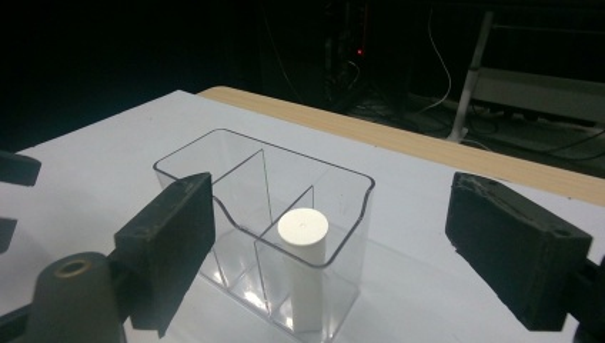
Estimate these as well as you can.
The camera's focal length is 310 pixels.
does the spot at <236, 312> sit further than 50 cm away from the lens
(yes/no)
No
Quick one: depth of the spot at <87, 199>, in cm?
The camera sees the spot at <87, 199> at a depth of 33.0 cm.
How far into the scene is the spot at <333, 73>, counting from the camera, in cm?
The spot at <333, 73> lies at roughly 164.8 cm from the camera.
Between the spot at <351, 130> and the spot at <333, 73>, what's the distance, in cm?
The direct distance between the spot at <351, 130> and the spot at <333, 73> works out to 127.0 cm.
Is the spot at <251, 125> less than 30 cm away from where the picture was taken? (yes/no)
No
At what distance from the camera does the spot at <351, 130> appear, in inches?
Relative to the camera, the spot at <351, 130> sits at a depth of 18.4 in.
